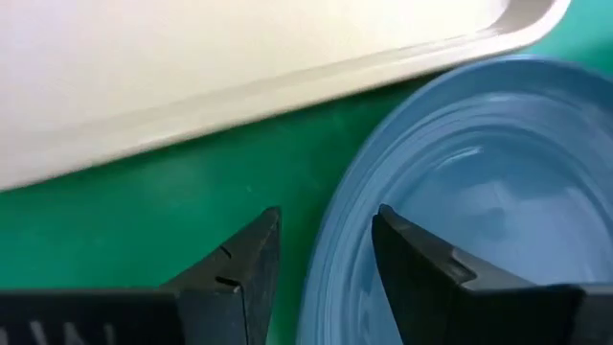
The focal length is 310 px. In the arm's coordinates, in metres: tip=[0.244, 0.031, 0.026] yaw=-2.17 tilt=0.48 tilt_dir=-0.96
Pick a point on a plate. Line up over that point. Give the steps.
Plate: pixel (486, 158)
Spot straight below the gripper: (311, 217)
Error right in the picture ≈ 0.093 m
Error up in the picture ≈ 0.030 m
Picture right, in the arm's axes = (cos(yaw), sin(yaw)) = (cos(-2.17), sin(-2.17)) = (-0.564, -0.826)
Picture up, in the arm's axes = (-sin(yaw), cos(yaw)) = (0.826, -0.564)
Move = error right * picture right + error up * picture up = 0.093 * (-0.564, -0.826) + 0.030 * (0.826, -0.564) = (-0.028, -0.094) m
New position = tip + move = (0.244, 0.031) + (-0.028, -0.094) = (0.216, -0.063) m
Length of the move = sqrt((-0.028)^2 + (-0.094)^2) = 0.098 m
Lined up already (within 0.02 m)? 0.098 >= 0.02, so no
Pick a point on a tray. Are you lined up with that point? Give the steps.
Tray: pixel (130, 77)
Spot straight below the gripper: (311, 217)
Error right in the picture ≈ -0.083 m
Error up in the picture ≈ 0.063 m
Picture right, in the arm's axes = (cos(yaw), sin(yaw)) = (cos(-2.17), sin(-2.17)) = (-0.564, -0.826)
Picture up, in the arm's axes = (-sin(yaw), cos(yaw)) = (0.826, -0.564)
Move = error right * picture right + error up * picture up = -0.083 * (-0.564, -0.826) + 0.063 * (0.826, -0.564) = (0.099, 0.033) m
New position = tip + move = (0.244, 0.031) + (0.099, 0.033) = (0.343, 0.064) m
Length of the move = sqrt(0.099^2 + 0.033^2) = 0.104 m
Lined up (within 0.02 m)? 0.104 >= 0.02, so no
